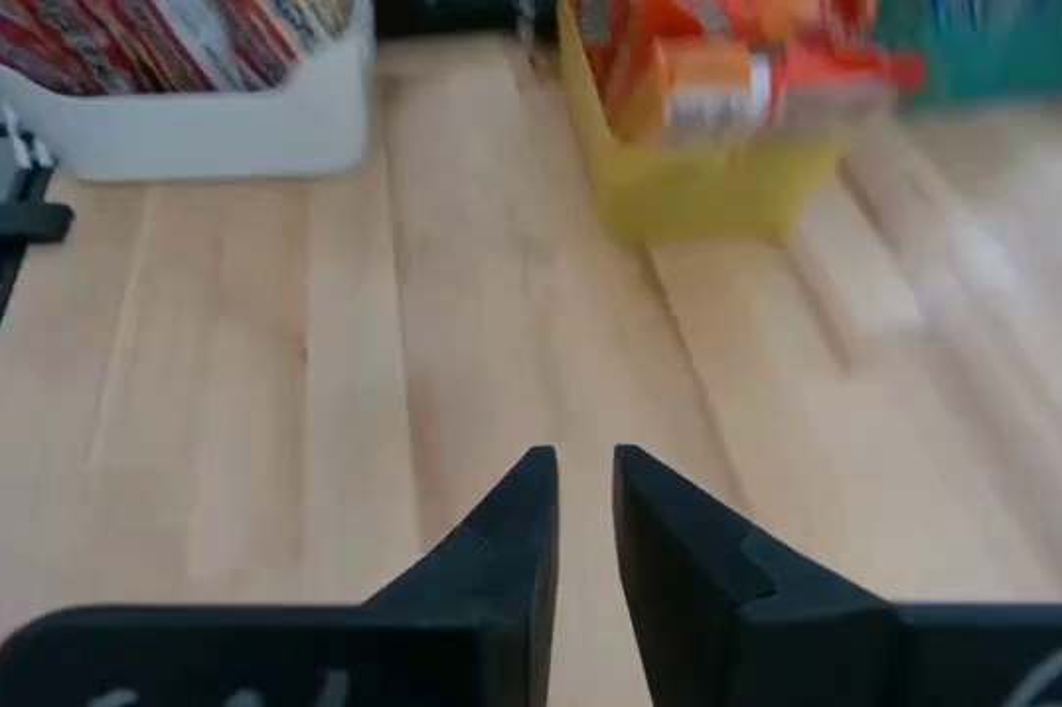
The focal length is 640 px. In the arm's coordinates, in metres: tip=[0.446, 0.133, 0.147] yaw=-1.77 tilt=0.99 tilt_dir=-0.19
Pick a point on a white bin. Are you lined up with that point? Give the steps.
White bin: at (287, 129)
Where the gripper would land if lowered straight down: (566, 658)
Gap right in the image ≈ -0.146 m
Gap up in the image ≈ 0.258 m
Image right, in the arm's axes = (cos(yaw), sin(yaw)) = (cos(-1.77), sin(-1.77)) = (-0.198, -0.980)
Image up, in the arm's axes = (-sin(yaw), cos(yaw)) = (0.980, -0.198)
Move = gap right × image right + gap up × image up = -0.146 × (-0.198, -0.980) + 0.258 × (0.980, -0.198) = (0.282, 0.092) m
New position = tip + move = (0.446, 0.133) + (0.282, 0.092) = (0.728, 0.225) m
Length of the move = √(0.282² + 0.092²) = 0.297 m
Lined up (within 0.02 m)? 0.297 ≥ 0.02, so no
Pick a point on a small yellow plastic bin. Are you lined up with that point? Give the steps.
Small yellow plastic bin: at (678, 196)
Where the gripper would land if lowered straight down: (566, 658)
Gap right in the image ≈ 0.062 m
Gap up in the image ≈ 0.208 m
Image right, in the arm's axes = (cos(yaw), sin(yaw)) = (cos(-1.77), sin(-1.77)) = (-0.198, -0.980)
Image up, in the arm's axes = (-sin(yaw), cos(yaw)) = (0.980, -0.198)
Move = gap right × image right + gap up × image up = 0.062 × (-0.198, -0.980) + 0.208 × (0.980, -0.198) = (0.192, -0.102) m
New position = tip + move = (0.446, 0.133) + (0.192, -0.102) = (0.638, 0.031) m
Length of the move = √(0.192² + (-0.102)²) = 0.217 m
Lined up (within 0.02 m)? 0.217 ≥ 0.02, so no
